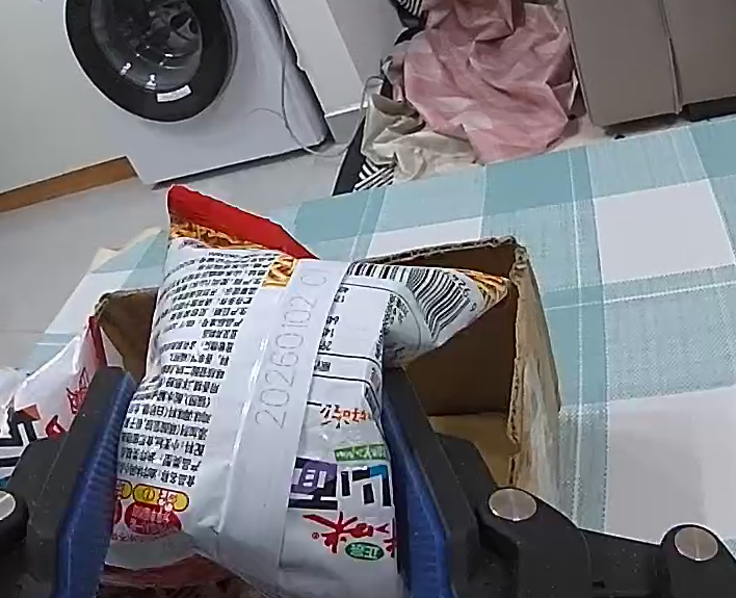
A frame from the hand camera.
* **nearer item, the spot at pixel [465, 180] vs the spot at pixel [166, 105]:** the spot at pixel [465, 180]
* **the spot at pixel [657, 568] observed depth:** 0.08 meters
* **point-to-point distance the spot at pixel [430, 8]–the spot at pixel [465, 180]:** 1.63 meters
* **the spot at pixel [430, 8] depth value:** 1.86 meters
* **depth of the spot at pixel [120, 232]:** 1.81 meters
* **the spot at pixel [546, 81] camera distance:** 1.36 meters
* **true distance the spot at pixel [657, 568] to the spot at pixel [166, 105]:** 1.75 meters
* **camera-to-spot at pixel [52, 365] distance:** 0.17 meters
